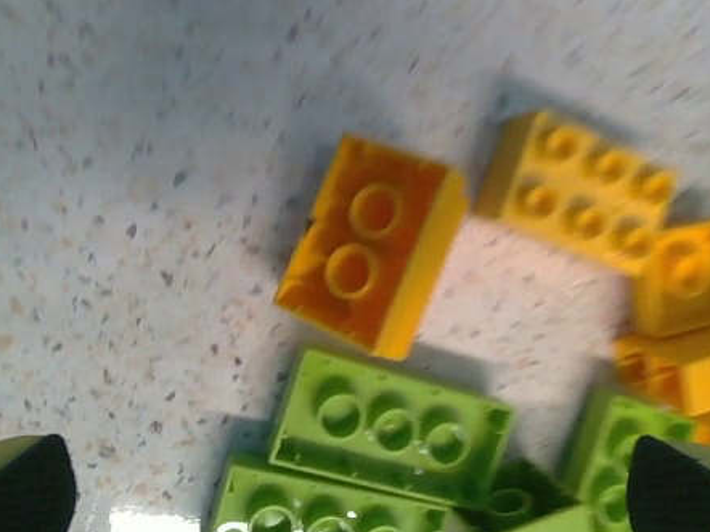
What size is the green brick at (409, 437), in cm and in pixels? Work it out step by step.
Physical size ≈ 6.4 cm
Edge pixels: (284, 404), (498, 461)
Size in the image = sqrt((498 - 284)^2 + (461 - 404)^2) = 221 px
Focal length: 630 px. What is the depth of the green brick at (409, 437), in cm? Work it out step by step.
Distance = focal length * physical size / size in the image = 630 * 6.4 / 221 = 18.2 cm
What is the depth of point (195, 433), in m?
0.172
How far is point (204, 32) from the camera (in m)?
0.165
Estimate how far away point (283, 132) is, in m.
0.171
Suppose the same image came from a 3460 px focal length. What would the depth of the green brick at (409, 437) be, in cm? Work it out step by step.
Distance = focal length * physical size / size in the image = 3460 * 6.4 / 221 = 100.2 cm
